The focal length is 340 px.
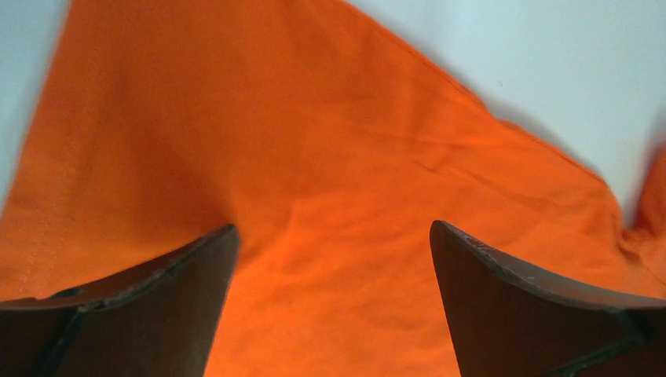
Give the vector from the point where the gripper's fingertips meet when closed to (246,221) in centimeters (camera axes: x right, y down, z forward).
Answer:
(-3.8, -0.3, 0.5)

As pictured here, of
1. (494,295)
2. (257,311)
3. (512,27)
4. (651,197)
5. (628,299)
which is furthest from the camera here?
(651,197)

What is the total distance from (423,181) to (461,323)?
0.294 ft

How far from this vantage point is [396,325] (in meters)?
0.20

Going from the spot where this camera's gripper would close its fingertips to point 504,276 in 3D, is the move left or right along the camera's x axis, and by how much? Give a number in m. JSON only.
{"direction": "right", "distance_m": 0.046}

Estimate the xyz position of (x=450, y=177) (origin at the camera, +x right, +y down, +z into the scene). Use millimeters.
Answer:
(66, -7, 193)

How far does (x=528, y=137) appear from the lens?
213 mm

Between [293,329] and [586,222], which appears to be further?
[586,222]

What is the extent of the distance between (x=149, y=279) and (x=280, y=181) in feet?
0.26

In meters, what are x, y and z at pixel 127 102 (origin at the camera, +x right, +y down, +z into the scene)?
(-0.078, -0.033, 0.126)

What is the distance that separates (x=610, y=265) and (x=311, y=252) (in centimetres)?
26.9

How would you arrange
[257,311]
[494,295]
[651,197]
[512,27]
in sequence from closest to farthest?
1. [494,295]
2. [257,311]
3. [512,27]
4. [651,197]

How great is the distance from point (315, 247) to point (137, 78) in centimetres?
10.6

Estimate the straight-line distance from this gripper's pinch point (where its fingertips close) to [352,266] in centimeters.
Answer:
4.2

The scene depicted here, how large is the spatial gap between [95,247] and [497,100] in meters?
0.22

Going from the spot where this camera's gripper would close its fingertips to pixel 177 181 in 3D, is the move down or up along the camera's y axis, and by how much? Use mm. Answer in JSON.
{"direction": "up", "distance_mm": 21}

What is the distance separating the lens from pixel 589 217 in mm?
255

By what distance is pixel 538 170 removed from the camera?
0.22 m

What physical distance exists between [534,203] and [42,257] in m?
0.27

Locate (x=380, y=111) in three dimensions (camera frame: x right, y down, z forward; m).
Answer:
(0.022, -0.039, 0.168)

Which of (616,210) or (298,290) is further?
(616,210)

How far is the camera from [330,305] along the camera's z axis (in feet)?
0.60

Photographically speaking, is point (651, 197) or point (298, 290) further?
point (651, 197)

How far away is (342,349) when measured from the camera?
192mm

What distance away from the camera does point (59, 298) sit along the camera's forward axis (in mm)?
70

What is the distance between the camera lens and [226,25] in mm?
134

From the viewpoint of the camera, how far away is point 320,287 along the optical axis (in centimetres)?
17.7
